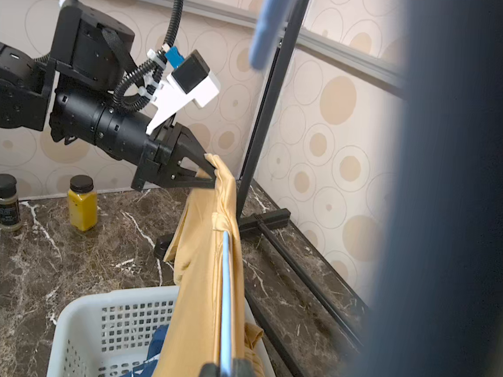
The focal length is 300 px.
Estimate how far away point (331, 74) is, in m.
0.72
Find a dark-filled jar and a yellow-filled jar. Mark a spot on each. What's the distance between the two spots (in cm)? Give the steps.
Dark-filled jar: pixel (4, 202), depth ≈ 54.4 cm
Yellow-filled jar: pixel (82, 205), depth ≈ 59.1 cm
Gap in the image plane ≈ 12.2 cm
Depth gap = 59.1 − 54.4 = 4.7 cm
Straight-line distance = √(gap in the image plane² + depth gap²) = √(12.2² + 4.7²) = 13.1 cm
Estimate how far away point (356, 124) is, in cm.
68.3
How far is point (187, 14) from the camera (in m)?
0.66
